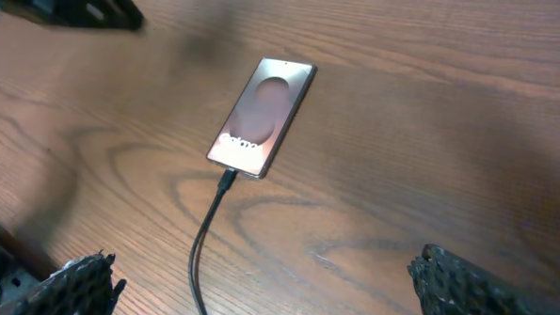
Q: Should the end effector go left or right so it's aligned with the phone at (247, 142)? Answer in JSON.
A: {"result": "left"}
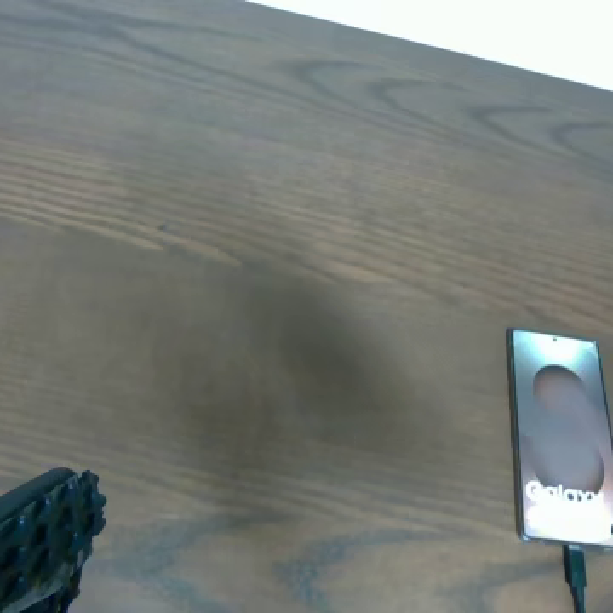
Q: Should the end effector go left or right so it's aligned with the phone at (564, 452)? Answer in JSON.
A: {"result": "right"}
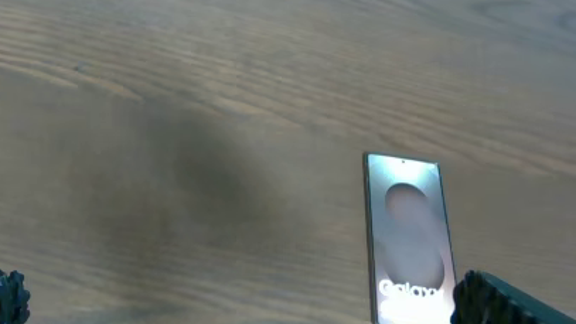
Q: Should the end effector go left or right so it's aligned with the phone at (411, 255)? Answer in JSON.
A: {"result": "right"}
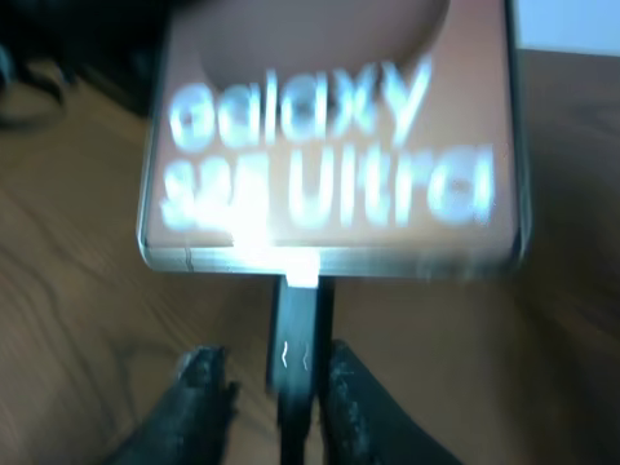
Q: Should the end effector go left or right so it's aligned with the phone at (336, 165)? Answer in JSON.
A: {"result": "right"}
